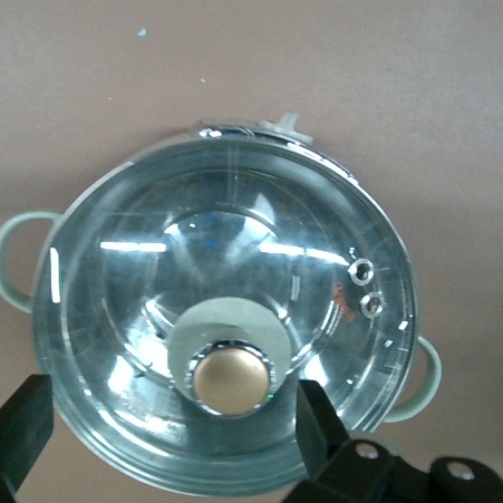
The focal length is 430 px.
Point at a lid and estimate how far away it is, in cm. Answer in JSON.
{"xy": [232, 213], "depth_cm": 33.0}
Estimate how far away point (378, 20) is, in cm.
35.2
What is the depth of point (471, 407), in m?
0.43
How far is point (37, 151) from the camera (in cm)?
37.8
